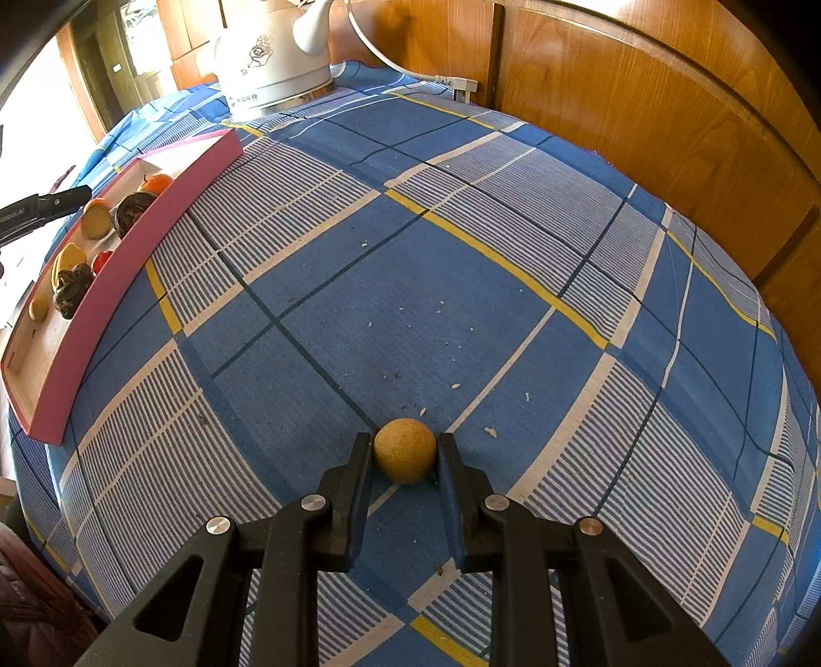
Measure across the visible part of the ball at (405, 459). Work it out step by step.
Physical span ≈ 2.5 cm
Opposite edges: (405, 418), (405, 485)
Span in pixels = 485 − 418 = 67 px
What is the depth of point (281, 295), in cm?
15.5
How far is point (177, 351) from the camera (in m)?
0.139
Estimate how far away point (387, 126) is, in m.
0.234
